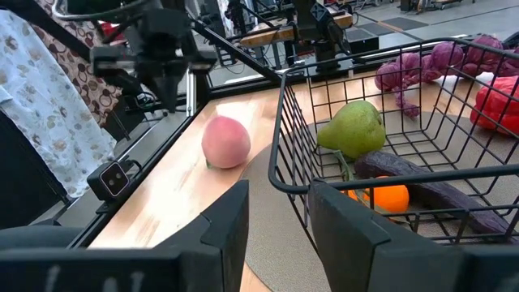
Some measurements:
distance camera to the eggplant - 29.2 centimeters
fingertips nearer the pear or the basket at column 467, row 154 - the pear
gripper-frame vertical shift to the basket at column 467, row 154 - down by 6.8 centimeters
